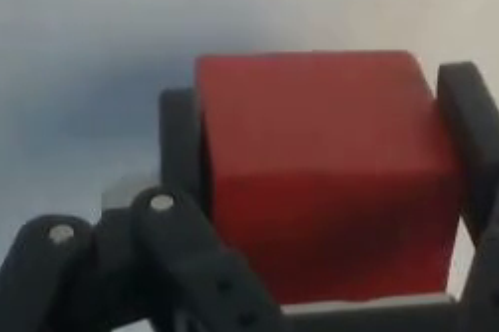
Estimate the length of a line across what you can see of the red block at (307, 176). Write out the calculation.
Real span ~ 4.1 cm
Opposite edges: (214, 182), (458, 168)
Span in the image = sqrt((458 - 214)**2 + (182 - 168)**2) = 244 px
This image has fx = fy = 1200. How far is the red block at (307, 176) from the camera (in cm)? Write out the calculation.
Distance = focal length * real span / span in the image = 1200 * 4.1 / 244 = 20.2 cm
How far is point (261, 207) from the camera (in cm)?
20.2
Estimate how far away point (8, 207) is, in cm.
34.3
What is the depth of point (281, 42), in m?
0.32
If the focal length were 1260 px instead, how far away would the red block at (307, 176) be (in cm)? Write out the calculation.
Distance = focal length * real span / span in the image = 1260 * 4.1 / 244 = 21.2 cm
